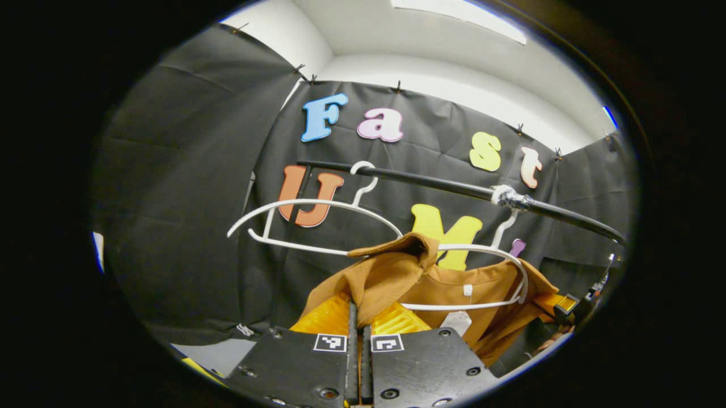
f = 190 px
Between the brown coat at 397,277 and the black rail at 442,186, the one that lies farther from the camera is the black rail.
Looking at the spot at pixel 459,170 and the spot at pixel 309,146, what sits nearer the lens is the spot at pixel 459,170.
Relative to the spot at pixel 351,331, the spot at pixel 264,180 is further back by 0.69 m.
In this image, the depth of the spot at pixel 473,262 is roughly 0.61 m.
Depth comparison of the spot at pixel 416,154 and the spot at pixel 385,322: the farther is the spot at pixel 416,154.
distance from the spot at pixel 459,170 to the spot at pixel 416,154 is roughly 0.20 m
